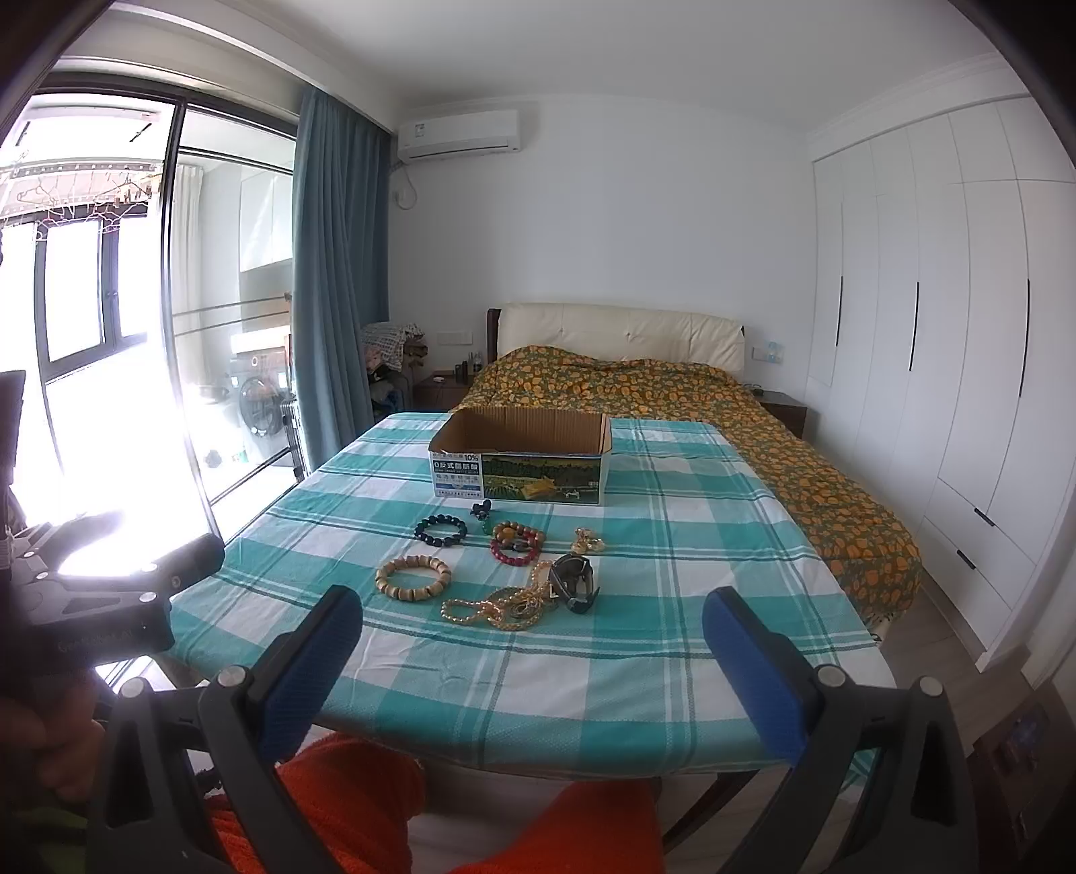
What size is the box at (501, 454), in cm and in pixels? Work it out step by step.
True size ≈ 26.6 cm
Edge pixels: (429, 452), (607, 457)
Size in pixels = sqrt((607 - 429)^2 + (457 - 452)^2) = 178 px
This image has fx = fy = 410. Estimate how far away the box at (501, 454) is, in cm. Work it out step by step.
Depth = focal length * true size / size in pixels = 410 * 26.6 / 178 = 61.3 cm
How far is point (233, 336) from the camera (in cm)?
227.6
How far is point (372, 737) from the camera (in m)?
0.275
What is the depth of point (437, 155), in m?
2.134
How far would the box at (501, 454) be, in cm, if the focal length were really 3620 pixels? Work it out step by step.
Depth = focal length * true size / size in pixels = 3620 * 26.6 / 178 = 541.0 cm
